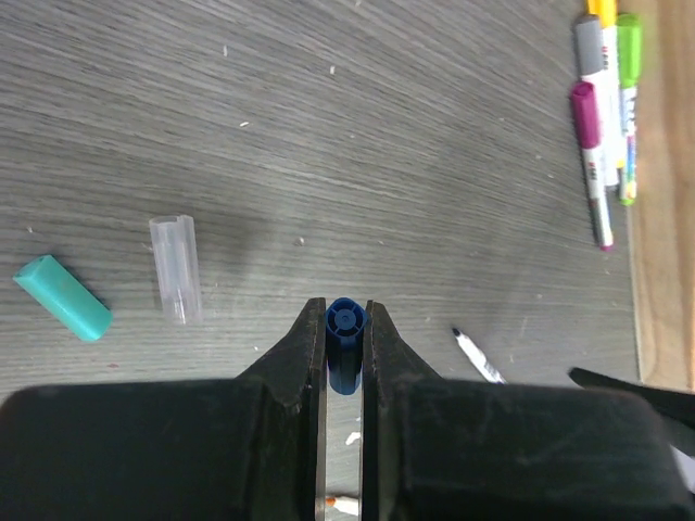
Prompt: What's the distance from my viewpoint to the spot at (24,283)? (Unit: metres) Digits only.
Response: 0.130

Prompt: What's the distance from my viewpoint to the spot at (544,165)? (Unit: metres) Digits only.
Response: 0.265

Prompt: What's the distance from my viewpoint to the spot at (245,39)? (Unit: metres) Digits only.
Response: 0.148

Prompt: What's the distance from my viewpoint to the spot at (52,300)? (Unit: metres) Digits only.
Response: 0.132

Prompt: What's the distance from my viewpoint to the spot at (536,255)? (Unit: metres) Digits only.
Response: 0.293

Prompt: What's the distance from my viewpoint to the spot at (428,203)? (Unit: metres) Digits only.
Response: 0.221

